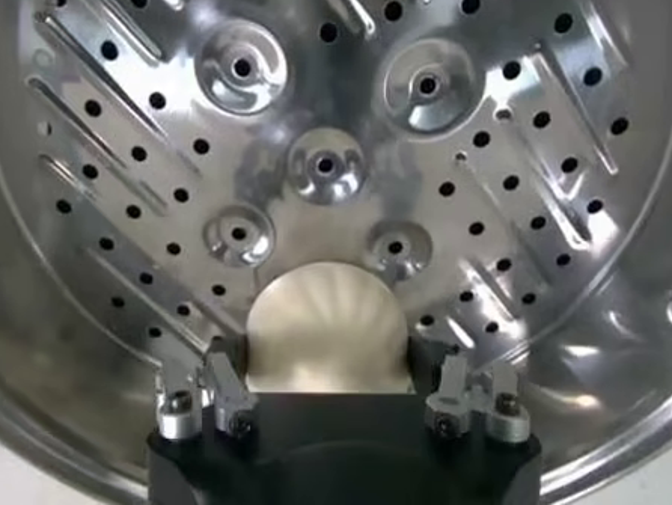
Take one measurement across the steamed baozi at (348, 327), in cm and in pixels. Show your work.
Physical size ≈ 7.6 cm
Edges: (246, 327), (407, 327)
Size in pixels = 407 - 246 = 161 px
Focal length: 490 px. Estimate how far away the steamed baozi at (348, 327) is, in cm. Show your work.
Depth = focal length * physical size / size in pixels = 490 * 7.6 / 161 = 23.1 cm
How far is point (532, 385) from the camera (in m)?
0.230
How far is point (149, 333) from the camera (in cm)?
25.6
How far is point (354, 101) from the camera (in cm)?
19.6
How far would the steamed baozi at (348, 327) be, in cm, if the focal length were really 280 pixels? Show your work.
Depth = focal length * physical size / size in pixels = 280 * 7.6 / 161 = 13.2 cm
